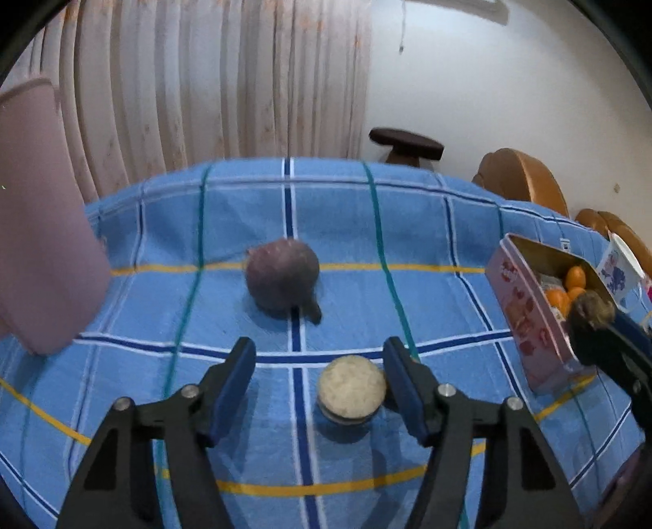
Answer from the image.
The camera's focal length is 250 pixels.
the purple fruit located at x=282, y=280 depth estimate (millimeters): 149
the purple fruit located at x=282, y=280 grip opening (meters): 0.05
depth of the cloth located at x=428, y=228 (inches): 9
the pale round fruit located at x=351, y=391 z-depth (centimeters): 11
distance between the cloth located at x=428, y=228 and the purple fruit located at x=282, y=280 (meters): 0.15
